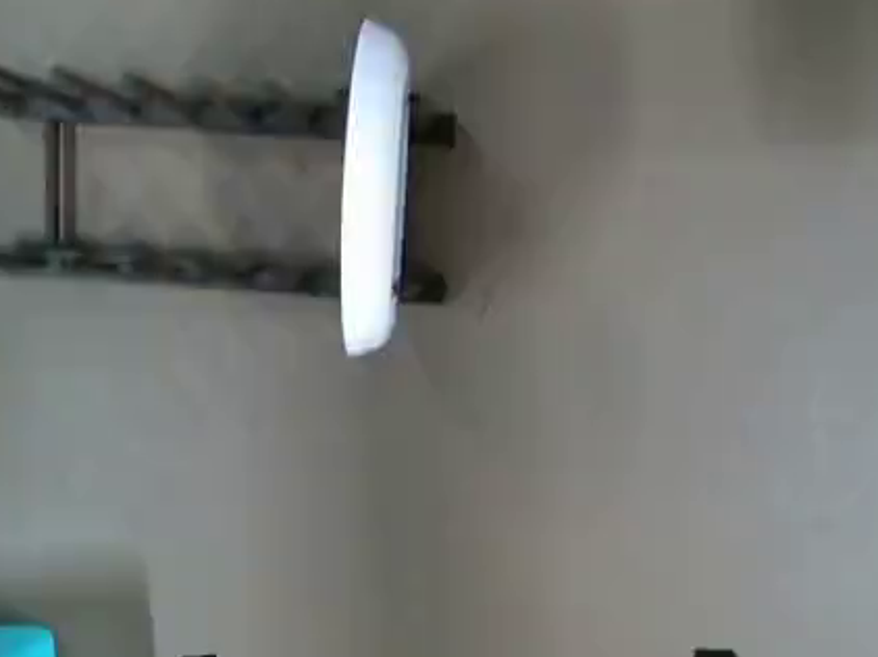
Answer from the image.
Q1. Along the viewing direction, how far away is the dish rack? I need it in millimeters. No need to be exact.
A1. 545 mm

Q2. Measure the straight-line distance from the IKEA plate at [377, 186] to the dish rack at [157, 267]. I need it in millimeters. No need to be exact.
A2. 247 mm

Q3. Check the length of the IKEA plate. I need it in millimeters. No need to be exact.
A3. 163 mm

